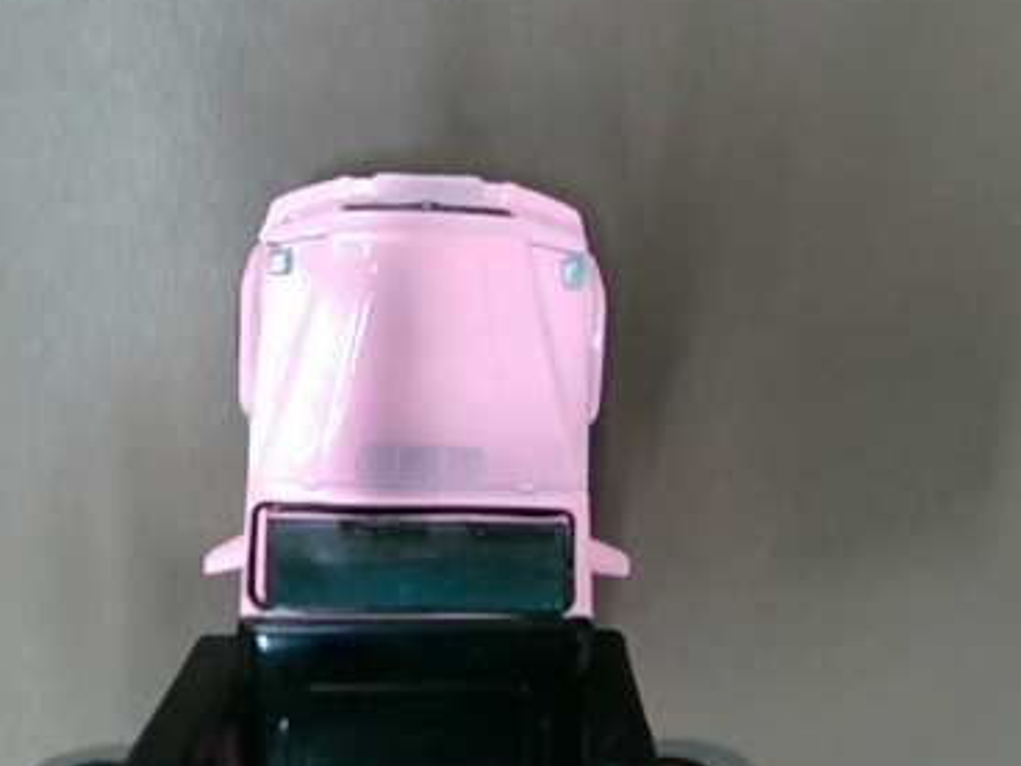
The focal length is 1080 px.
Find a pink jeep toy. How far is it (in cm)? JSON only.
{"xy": [420, 312], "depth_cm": 13.8}
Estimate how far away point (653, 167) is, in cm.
16.9
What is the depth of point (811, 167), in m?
0.170
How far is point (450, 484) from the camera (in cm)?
13.5
